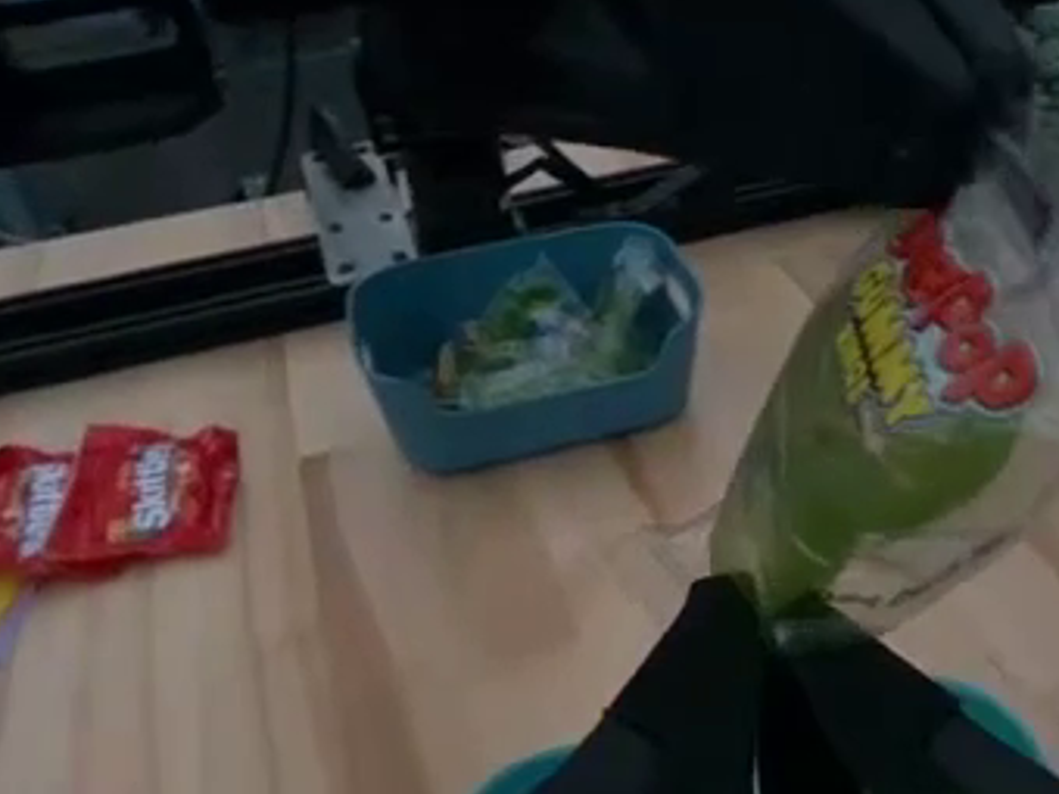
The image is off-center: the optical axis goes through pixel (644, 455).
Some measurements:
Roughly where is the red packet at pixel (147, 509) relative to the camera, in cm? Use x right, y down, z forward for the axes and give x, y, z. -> -21.1, 2.3, 42.9
